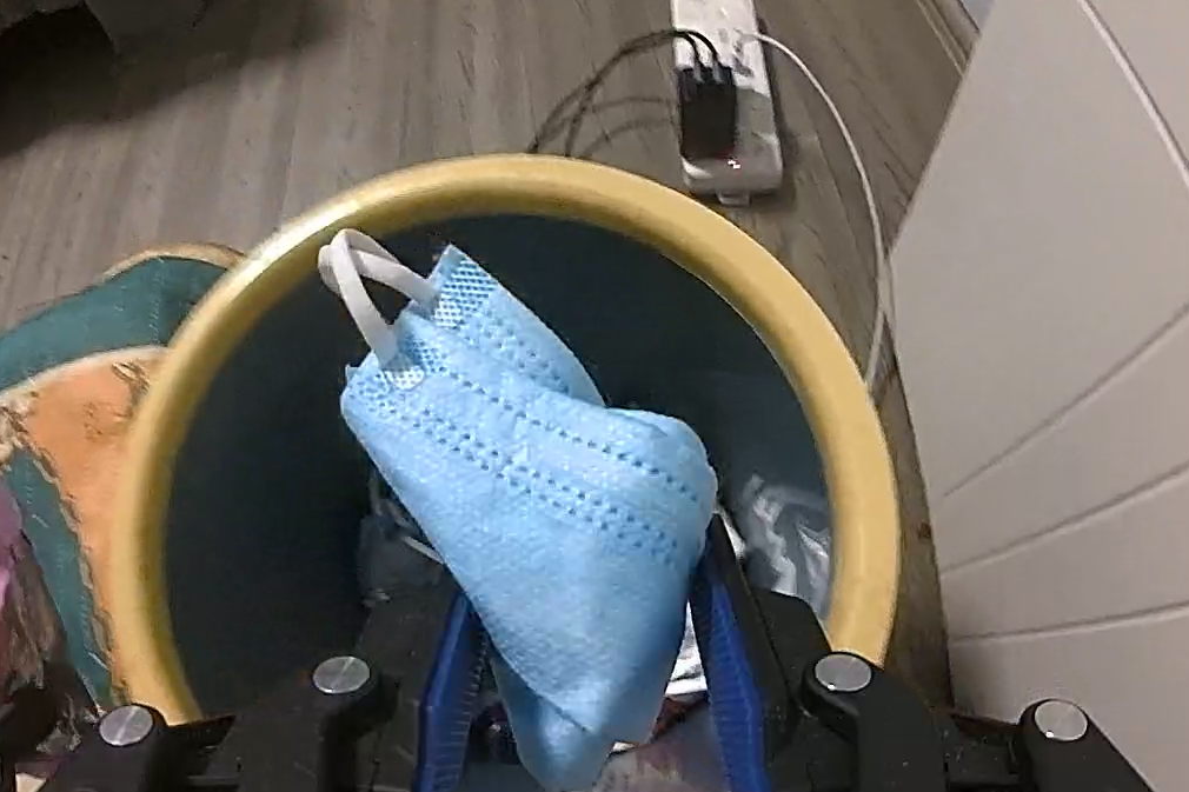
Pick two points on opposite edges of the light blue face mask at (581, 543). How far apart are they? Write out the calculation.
Actual size ≈ 7.8 cm
Opposite edges: (436, 264), (662, 697)
Size in pixels = sqrt((662 - 436)^2 + (697 - 264)^2) = 488 px
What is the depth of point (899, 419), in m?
0.463
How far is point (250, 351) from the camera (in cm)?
25.5
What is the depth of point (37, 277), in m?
0.628
